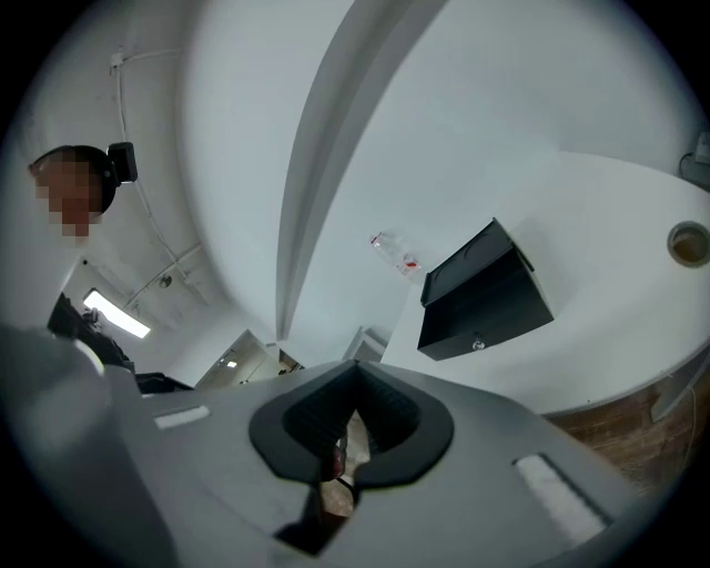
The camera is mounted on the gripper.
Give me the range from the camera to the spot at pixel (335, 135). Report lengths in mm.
Estimated at 528 millimeters.
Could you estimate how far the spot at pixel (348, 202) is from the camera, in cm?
I'd say 69.1 centimeters.
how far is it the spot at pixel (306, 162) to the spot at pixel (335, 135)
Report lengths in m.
The distance is about 0.156 meters.
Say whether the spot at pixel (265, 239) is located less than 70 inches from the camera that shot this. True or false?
True
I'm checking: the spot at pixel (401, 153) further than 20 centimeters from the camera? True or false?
True
